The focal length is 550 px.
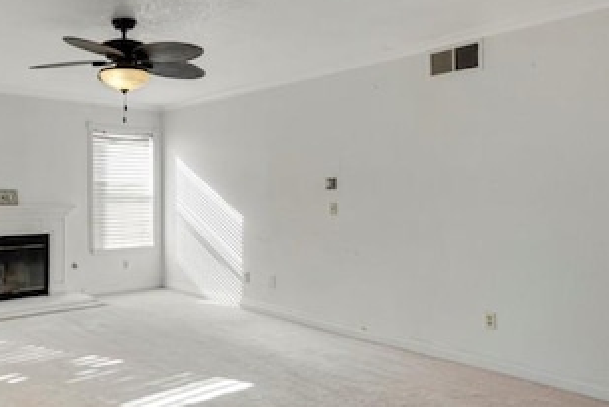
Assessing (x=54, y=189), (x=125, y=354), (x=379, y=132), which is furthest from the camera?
(x=54, y=189)

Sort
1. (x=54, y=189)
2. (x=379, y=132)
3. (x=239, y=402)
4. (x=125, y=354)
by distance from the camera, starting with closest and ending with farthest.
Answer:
(x=239, y=402)
(x=125, y=354)
(x=379, y=132)
(x=54, y=189)

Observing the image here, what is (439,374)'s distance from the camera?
423 cm

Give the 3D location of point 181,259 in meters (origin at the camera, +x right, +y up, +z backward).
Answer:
(-1.61, -0.72, -6.92)

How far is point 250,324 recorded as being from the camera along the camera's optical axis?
5.42 m

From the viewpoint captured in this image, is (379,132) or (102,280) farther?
(102,280)

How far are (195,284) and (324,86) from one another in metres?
2.96

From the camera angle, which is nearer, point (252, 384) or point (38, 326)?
point (252, 384)

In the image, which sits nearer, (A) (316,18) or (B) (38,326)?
(A) (316,18)

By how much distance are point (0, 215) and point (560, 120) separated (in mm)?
5161

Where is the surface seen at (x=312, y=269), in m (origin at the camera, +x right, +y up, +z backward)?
(0.03, -0.63, -5.50)

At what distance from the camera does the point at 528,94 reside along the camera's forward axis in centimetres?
418

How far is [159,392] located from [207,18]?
2481 millimetres

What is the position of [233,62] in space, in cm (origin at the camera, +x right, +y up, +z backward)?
(-66, 126, -485)

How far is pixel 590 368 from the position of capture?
3.99 metres

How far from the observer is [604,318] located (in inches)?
155

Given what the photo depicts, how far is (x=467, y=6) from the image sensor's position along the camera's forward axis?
383 cm

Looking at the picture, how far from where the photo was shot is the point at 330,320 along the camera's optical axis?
17.6 feet

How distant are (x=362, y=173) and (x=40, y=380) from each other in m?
3.14

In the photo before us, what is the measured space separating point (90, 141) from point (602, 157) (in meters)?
5.02

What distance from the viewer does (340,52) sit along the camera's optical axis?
188 inches

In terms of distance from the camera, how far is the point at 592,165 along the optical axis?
155 inches

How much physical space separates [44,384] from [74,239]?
309cm
